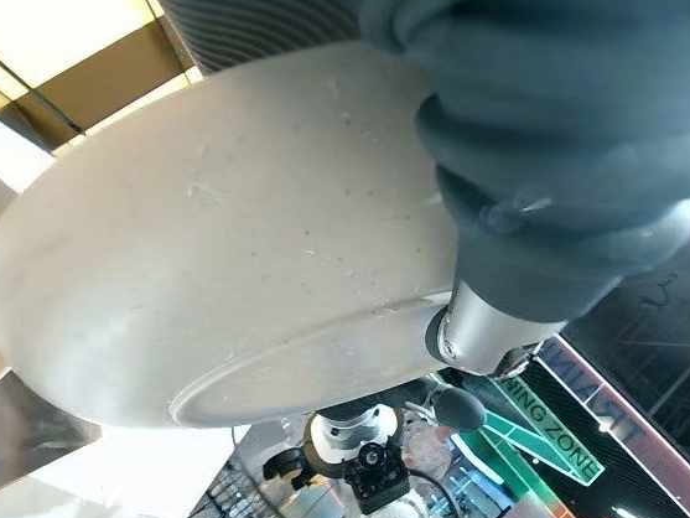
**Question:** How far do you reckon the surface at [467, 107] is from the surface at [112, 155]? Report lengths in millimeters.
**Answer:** 79mm

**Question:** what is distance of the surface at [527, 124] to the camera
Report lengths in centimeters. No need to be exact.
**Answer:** 7cm

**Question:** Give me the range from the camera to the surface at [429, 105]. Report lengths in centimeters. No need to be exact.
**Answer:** 8cm

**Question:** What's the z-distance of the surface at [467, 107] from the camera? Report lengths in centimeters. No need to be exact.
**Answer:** 7cm

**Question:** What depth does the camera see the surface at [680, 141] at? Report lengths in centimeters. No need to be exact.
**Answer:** 6cm

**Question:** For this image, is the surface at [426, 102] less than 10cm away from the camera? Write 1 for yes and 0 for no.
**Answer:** 1

